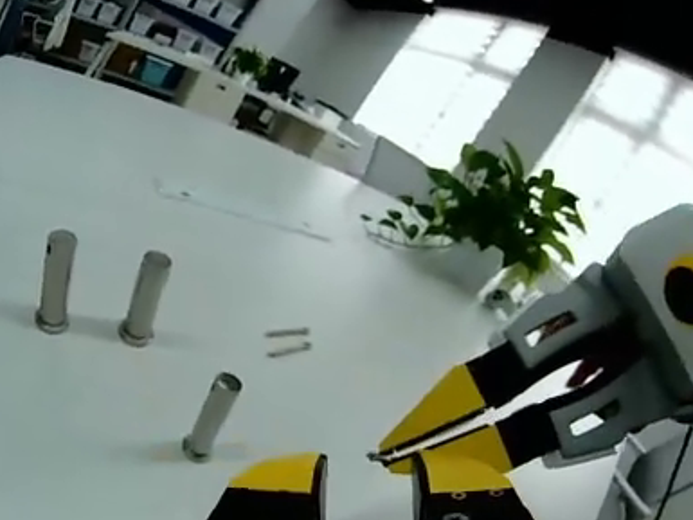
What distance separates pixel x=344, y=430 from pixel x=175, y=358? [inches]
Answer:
Just about 5.4 in.
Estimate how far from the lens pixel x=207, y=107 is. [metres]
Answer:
Somewhere near 2.523 m.
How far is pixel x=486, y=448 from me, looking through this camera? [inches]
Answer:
4.9 in, roughly.
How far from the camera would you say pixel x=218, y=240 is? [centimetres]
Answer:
About 42.2 cm from the camera.
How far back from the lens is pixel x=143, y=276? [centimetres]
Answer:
Around 21.0 cm.
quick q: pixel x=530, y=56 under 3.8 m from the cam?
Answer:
yes
